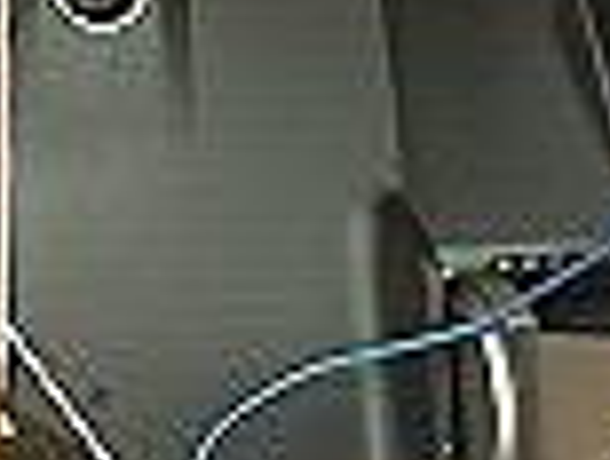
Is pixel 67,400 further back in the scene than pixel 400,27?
Nope

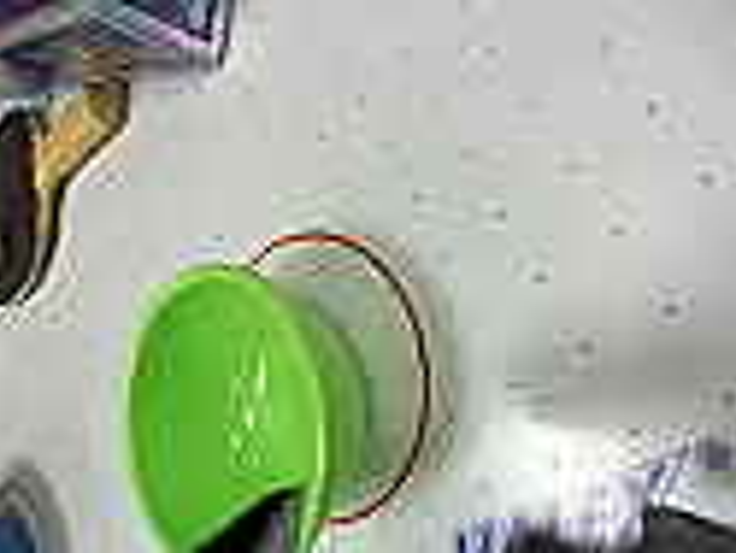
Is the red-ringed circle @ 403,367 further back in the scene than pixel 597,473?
Yep

